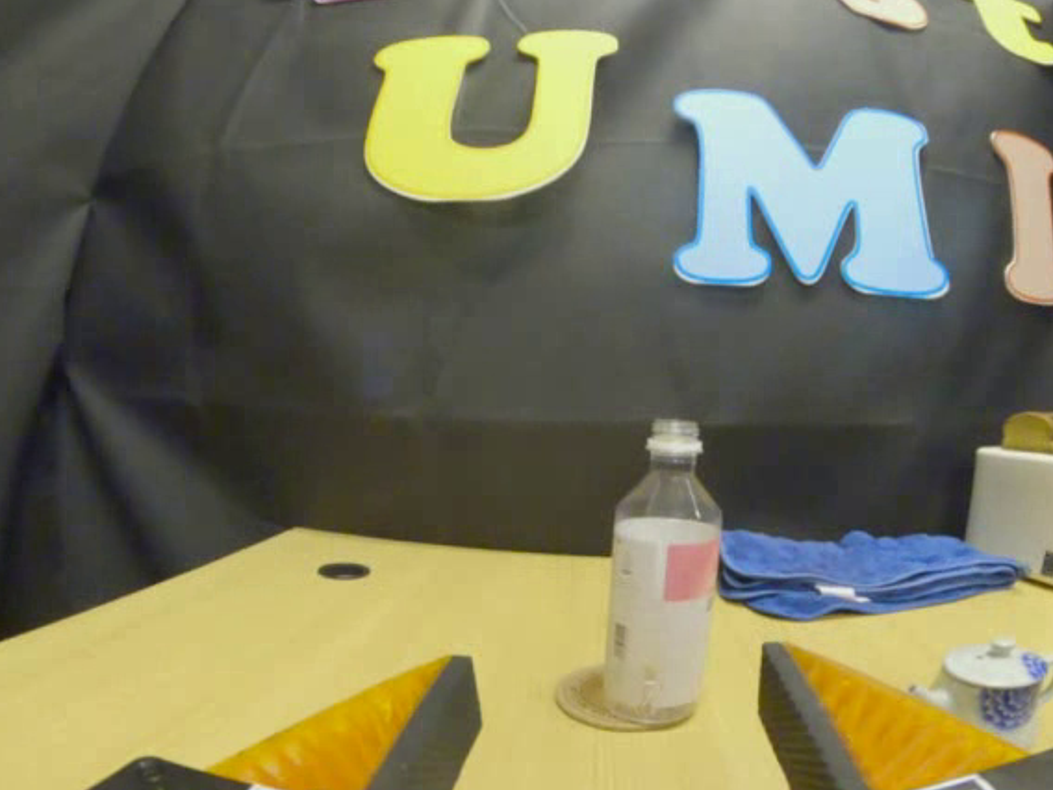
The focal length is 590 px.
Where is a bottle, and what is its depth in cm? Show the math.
Pixel: (670, 518)
Opposite edges: (610, 568), (717, 578)
Size in pixels = sqrt((717 - 610)^2 + (578 - 568)^2) = 107 px
Physical size: about 6.2 cm
Distance = focal length * physical size / size in pixels = 590 * 6.2 / 107 = 34.2 cm
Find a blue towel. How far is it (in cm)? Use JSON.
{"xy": [875, 573], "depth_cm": 56.9}
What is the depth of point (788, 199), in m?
0.726
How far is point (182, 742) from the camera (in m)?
0.221
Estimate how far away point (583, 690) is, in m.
0.365
